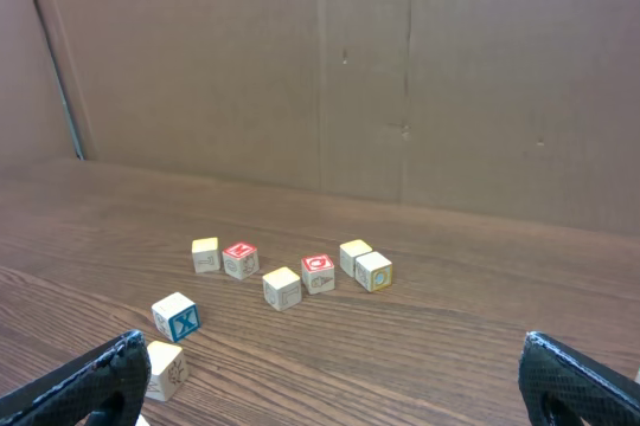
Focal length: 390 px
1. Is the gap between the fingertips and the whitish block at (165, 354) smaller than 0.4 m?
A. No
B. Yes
B. Yes
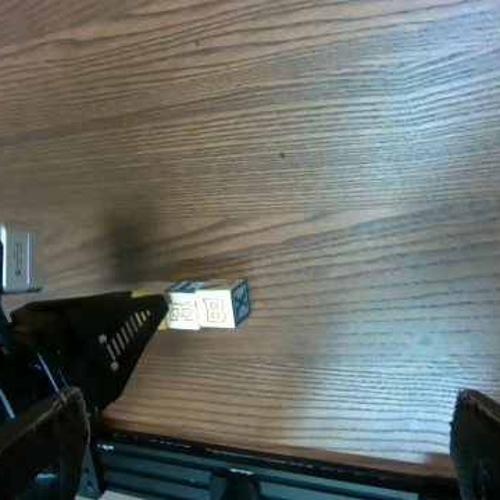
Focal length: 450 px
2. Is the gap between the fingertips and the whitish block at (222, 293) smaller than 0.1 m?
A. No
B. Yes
A. No
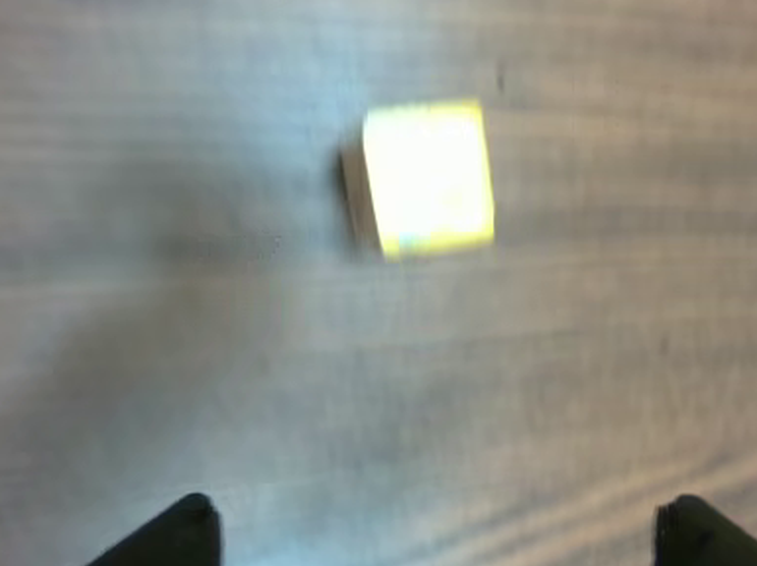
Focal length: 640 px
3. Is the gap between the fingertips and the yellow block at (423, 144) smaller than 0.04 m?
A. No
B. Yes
A. No
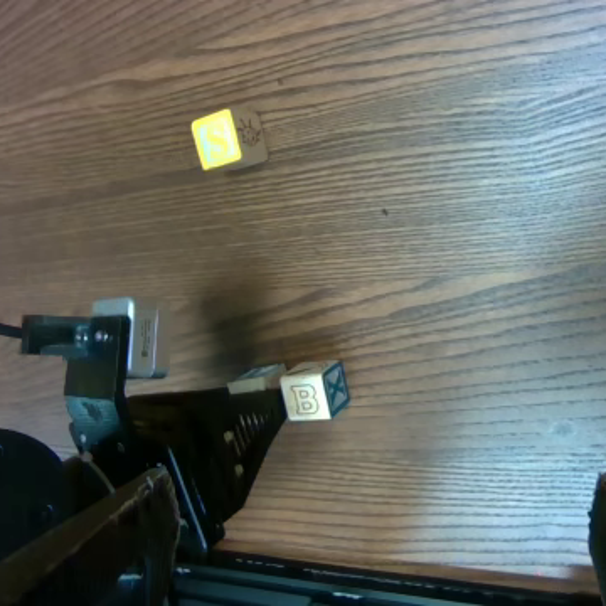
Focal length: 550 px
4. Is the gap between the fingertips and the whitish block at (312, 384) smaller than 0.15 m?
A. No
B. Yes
A. No
